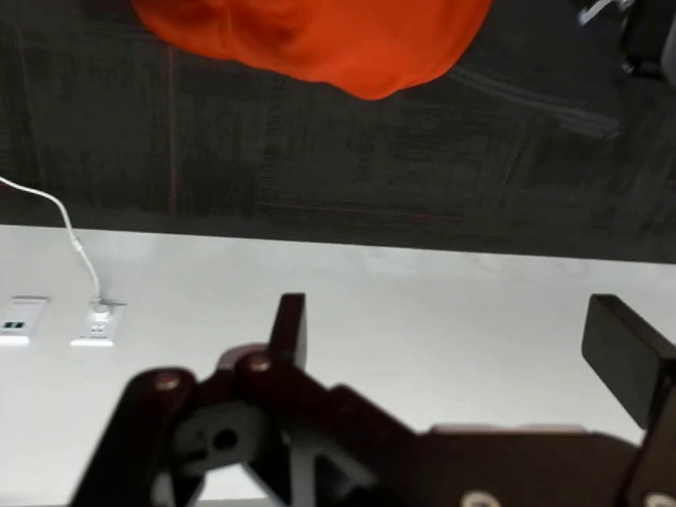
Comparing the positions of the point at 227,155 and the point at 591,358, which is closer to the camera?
the point at 591,358

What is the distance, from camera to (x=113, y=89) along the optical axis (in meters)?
1.23

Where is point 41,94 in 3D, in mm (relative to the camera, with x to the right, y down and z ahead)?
(-690, -371, 1217)

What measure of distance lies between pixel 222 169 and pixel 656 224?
132.2 cm

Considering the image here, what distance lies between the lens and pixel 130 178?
134.0 centimetres

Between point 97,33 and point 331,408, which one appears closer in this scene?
point 331,408

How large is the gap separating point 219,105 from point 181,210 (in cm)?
31.1

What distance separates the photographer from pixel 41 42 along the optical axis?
45.61 inches

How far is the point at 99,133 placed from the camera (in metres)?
1.27

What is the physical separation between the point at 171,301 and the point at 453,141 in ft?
2.69

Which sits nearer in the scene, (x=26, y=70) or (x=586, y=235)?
(x=26, y=70)

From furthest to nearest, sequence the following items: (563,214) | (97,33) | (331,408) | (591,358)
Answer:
1. (563,214)
2. (97,33)
3. (591,358)
4. (331,408)

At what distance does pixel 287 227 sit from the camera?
1472 mm

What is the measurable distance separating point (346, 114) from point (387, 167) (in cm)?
18.9

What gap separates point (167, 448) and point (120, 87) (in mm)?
1298

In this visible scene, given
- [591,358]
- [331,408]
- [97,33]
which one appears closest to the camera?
[331,408]

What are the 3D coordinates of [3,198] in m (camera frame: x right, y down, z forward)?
(-0.856, -0.139, 1.338)

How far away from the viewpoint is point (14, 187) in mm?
1322

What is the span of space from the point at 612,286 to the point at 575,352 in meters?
0.40

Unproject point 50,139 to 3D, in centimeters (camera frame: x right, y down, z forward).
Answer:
(-70.0, -27.7, 127.2)

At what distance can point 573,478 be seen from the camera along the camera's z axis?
84 millimetres

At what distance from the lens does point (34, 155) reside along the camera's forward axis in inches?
50.65

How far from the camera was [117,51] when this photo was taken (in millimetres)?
1180
